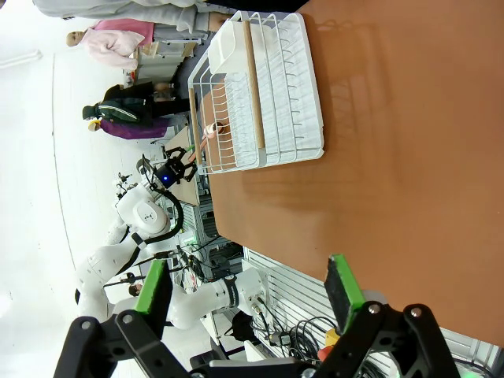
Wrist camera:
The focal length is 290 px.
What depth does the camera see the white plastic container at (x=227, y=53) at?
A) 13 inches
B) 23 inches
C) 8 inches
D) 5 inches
B
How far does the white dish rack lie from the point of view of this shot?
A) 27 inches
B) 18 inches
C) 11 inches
A
